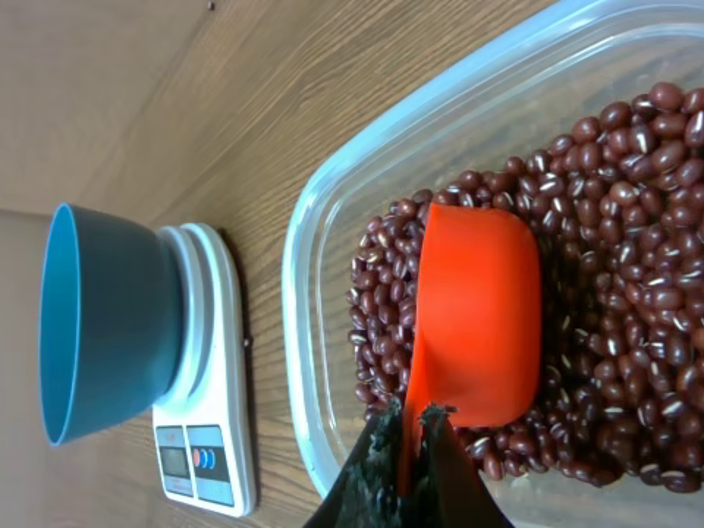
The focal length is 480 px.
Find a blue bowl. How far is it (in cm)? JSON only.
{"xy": [110, 285], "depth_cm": 29.0}
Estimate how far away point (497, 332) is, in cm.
11.5
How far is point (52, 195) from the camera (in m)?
0.85
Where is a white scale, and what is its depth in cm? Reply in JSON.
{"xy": [198, 412], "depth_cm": 34.9}
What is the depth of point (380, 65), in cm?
26.0
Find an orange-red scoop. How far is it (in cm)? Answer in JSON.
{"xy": [475, 352], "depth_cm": 11.5}
